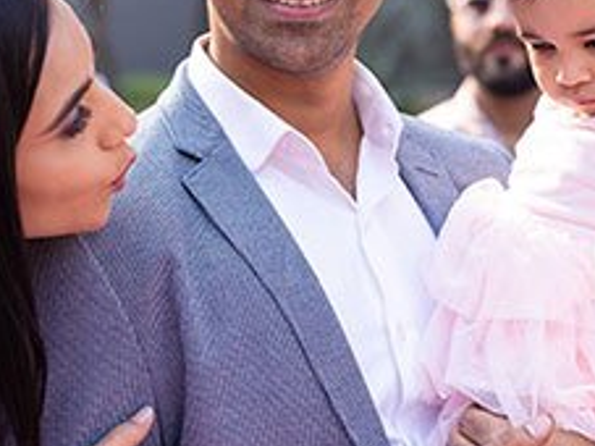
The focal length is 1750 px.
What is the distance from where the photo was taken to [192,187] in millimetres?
2143

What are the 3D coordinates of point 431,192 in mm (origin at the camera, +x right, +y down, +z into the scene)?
(186, -42, 2441)

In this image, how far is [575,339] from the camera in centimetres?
223

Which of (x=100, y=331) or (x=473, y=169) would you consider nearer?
(x=100, y=331)

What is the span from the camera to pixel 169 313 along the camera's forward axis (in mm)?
2033

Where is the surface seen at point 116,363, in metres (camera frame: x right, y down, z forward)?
(-0.20, 0.16, 1.96)

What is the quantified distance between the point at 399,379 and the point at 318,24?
1.52 ft

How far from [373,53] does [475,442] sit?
57.6 ft

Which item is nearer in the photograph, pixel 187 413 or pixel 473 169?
pixel 187 413

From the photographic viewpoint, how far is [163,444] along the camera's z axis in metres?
2.03

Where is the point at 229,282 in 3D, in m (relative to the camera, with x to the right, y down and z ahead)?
(-0.08, 0.07, 2.08)

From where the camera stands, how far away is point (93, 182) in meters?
1.94

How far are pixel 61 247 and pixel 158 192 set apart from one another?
0.17 meters

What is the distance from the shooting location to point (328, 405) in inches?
81.3

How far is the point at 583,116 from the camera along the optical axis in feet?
7.75

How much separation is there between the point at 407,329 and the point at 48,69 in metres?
0.62

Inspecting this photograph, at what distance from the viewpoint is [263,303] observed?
2.08 metres

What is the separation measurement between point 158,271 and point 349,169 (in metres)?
0.47

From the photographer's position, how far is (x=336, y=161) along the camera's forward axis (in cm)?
240

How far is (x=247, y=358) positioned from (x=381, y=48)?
17603 mm
